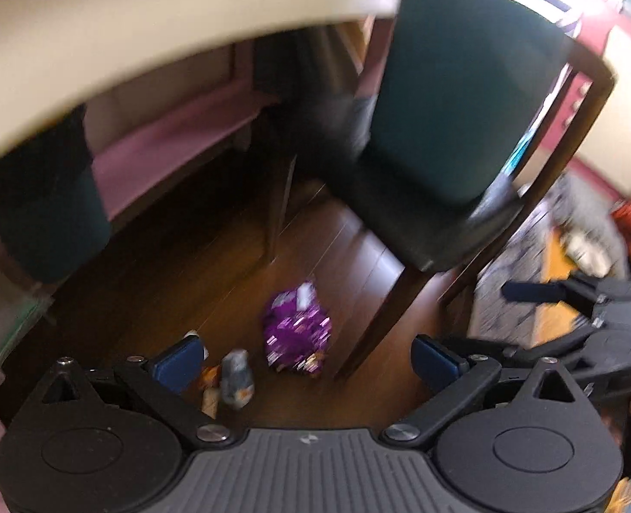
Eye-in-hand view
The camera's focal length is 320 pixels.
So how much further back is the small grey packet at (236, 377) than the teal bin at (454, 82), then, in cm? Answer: 31
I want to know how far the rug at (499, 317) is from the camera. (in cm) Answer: 49
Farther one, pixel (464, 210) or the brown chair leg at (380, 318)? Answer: brown chair leg at (380, 318)
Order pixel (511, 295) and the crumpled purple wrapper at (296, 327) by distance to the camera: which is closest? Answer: pixel (511, 295)
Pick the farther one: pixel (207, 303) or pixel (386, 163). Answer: pixel (207, 303)
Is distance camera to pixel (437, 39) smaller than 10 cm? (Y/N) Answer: N
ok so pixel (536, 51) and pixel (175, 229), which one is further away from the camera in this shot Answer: pixel (175, 229)
